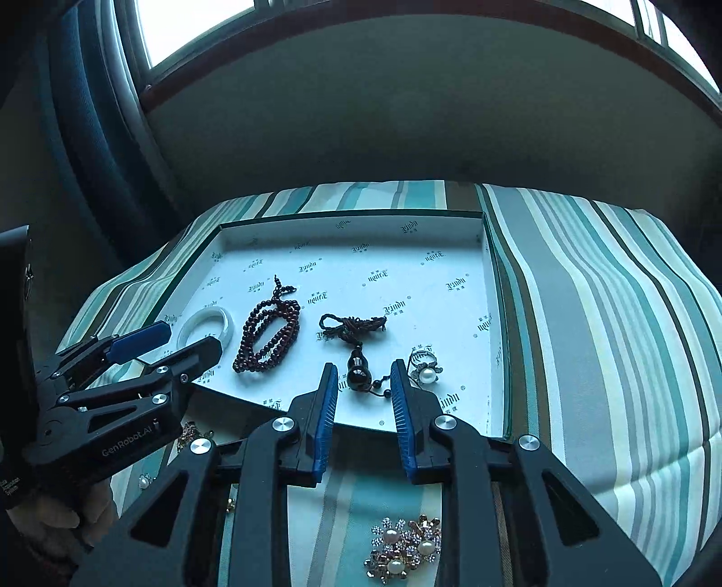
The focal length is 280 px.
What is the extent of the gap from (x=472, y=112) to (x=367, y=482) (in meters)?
0.67

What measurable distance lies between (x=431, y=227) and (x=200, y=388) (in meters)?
0.26

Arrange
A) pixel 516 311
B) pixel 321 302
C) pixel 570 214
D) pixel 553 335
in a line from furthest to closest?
1. pixel 570 214
2. pixel 321 302
3. pixel 516 311
4. pixel 553 335

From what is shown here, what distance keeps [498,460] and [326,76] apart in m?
0.70

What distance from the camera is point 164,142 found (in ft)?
1.97

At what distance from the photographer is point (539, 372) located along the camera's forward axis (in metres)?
0.17

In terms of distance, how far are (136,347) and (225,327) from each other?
9.5 cm

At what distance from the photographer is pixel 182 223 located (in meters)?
0.76

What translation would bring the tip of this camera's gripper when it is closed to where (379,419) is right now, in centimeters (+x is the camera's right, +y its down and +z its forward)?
(0.8, 4.0, 4.2)

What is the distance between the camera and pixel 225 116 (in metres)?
0.55

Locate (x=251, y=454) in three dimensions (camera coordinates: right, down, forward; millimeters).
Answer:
(-30, 41, 61)

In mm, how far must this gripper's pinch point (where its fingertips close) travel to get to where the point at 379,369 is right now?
69

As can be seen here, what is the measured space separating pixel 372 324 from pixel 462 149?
1.837 ft

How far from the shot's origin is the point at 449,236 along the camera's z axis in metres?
0.27

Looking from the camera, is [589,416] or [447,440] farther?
[589,416]

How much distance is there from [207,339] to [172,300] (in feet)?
0.58

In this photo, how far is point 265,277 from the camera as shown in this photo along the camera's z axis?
11.30 inches

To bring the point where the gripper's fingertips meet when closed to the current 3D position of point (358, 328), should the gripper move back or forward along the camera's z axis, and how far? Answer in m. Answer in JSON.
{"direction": "forward", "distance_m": 0.080}

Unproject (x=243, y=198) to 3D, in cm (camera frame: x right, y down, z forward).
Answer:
(-25.1, -21.5, 50.1)

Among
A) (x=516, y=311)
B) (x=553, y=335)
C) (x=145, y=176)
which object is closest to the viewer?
(x=553, y=335)

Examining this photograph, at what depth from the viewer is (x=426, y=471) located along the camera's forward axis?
0.211 ft

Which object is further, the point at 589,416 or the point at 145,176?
the point at 145,176

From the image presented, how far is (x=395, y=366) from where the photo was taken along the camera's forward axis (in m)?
0.12

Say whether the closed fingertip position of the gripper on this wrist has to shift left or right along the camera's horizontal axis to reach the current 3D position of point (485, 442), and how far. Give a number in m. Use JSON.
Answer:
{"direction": "right", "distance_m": 0.034}

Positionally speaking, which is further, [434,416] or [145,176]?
[145,176]

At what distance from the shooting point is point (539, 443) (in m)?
0.06

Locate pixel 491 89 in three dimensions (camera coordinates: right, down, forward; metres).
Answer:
(0.274, -0.465, 0.421)
